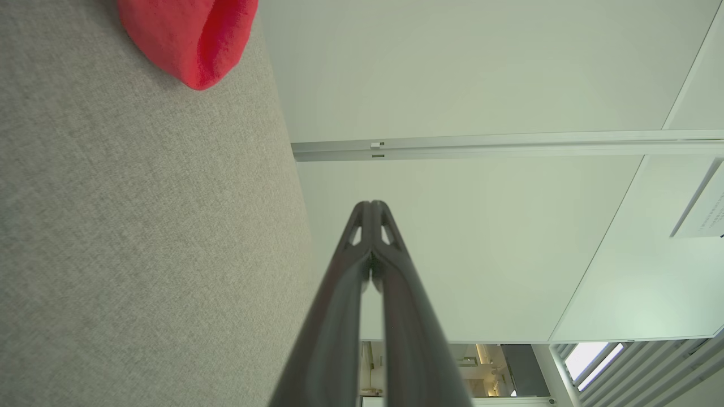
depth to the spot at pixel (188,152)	20 centimeters
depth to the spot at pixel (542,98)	66 centimeters
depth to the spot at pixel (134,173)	16 centimeters
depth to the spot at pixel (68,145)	12 centimeters
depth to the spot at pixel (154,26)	14 centimeters
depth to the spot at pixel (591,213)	84 centimeters
